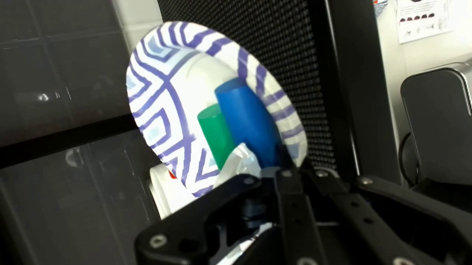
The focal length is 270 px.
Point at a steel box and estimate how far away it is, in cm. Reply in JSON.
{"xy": [437, 121], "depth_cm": 54.4}
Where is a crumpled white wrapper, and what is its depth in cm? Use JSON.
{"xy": [241, 162], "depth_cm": 15.5}
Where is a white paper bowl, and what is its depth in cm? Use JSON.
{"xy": [158, 99], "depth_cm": 20.4}
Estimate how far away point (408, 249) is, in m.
0.074
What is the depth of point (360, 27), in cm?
18.8
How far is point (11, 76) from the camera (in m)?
0.352
